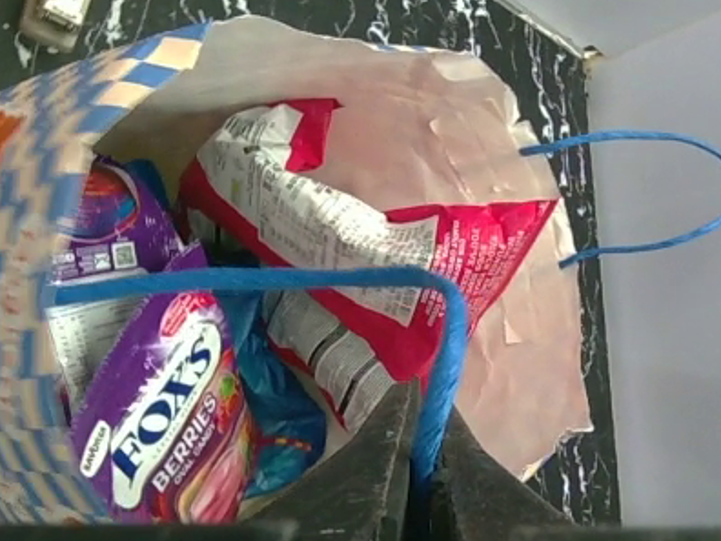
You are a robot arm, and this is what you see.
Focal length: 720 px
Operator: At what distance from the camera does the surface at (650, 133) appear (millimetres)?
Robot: 926mm
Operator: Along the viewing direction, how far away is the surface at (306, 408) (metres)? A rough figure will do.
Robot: 0.39m
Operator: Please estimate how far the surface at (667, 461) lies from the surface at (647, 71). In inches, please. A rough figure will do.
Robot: 21in
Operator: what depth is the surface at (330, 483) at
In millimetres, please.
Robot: 93mm
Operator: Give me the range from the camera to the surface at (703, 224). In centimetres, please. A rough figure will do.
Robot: 85cm
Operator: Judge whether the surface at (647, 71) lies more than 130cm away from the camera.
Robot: No
